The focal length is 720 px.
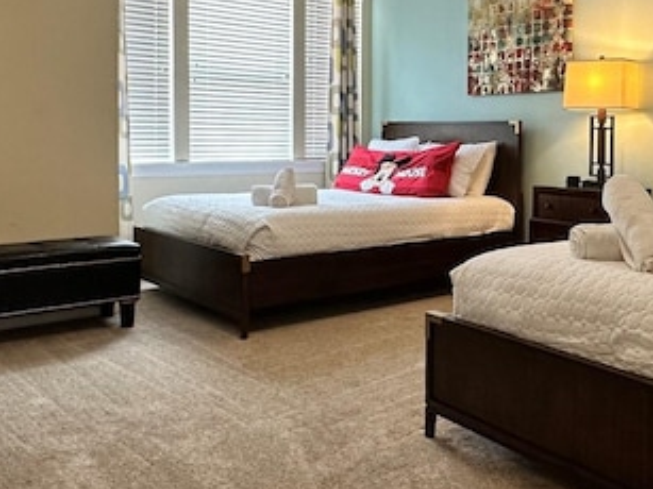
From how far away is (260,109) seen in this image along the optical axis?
19.4 ft

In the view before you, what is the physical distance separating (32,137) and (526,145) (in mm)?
3033

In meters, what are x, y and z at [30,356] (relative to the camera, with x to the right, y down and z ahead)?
(-1.35, 0.50, 3.75)

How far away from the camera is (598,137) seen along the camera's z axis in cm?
413

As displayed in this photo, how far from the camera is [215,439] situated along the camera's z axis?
263 centimetres

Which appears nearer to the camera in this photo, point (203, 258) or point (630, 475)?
point (630, 475)

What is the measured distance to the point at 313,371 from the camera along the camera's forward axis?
3287mm

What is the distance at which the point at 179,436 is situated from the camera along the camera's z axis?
8.77 ft

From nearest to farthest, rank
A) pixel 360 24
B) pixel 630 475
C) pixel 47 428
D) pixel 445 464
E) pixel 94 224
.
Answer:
pixel 630 475
pixel 445 464
pixel 47 428
pixel 94 224
pixel 360 24

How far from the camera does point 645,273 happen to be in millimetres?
1915

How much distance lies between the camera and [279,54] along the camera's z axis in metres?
5.93

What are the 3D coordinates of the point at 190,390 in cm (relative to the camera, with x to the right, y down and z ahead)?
(-53, 57, 314)

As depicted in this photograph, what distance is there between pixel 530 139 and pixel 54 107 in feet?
9.71

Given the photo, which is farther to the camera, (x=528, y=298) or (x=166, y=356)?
(x=166, y=356)

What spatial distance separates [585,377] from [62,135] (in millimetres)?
3349

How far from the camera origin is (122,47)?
524cm

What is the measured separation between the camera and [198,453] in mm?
2528

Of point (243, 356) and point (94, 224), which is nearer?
point (243, 356)

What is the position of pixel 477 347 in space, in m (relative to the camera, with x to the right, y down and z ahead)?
(0.49, 0.33, 2.30)

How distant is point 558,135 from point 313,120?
2.32 m

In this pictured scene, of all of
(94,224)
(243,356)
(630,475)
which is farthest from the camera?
(94,224)

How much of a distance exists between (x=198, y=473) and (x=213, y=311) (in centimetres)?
199

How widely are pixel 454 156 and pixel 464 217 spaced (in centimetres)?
56
